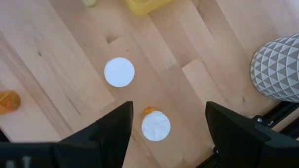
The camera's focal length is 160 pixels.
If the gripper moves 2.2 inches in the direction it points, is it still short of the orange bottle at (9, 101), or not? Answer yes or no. yes
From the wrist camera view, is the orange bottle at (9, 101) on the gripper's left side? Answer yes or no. yes
